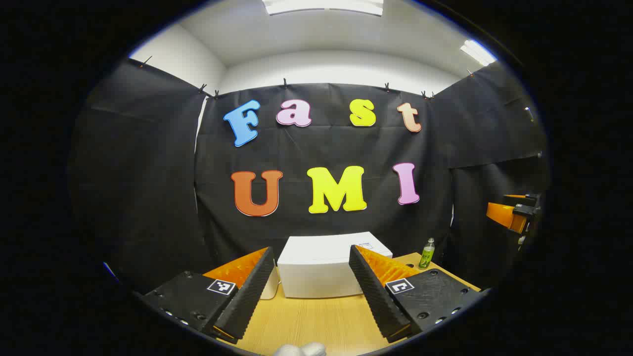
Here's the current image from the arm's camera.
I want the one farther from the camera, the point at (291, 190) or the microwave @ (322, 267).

The point at (291, 190).

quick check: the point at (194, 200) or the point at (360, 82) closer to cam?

The point at (194, 200).

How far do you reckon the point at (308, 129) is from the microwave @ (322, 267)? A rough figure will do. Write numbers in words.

Eighty-one centimetres.

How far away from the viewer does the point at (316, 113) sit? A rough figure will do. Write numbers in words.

Ninety-two centimetres.

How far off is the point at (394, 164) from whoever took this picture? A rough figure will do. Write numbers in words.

Eighty-eight centimetres.

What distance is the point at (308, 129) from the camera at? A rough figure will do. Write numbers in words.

Ninety-one centimetres.

